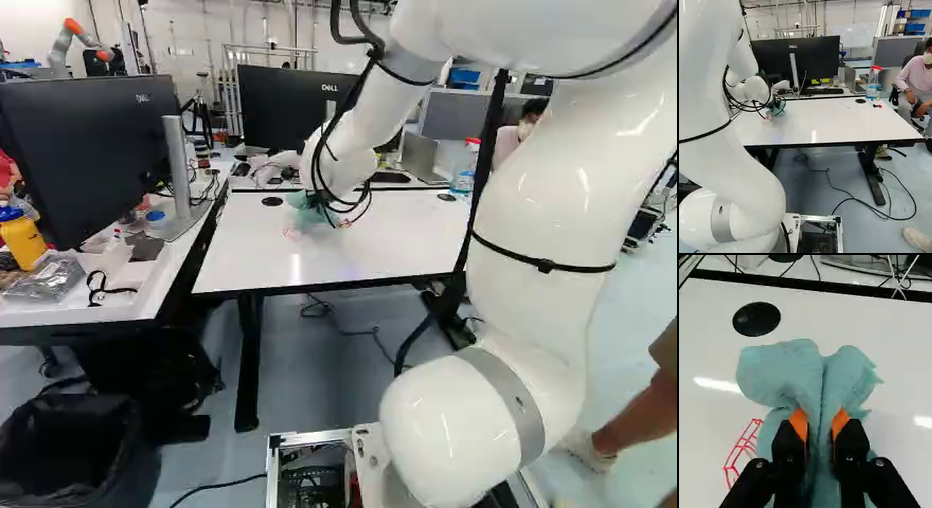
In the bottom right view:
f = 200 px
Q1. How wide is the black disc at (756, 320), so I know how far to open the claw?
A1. Around 0.085 m

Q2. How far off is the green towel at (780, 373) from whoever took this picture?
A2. Around 0.160 m

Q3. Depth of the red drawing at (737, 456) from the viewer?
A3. Around 0.240 m

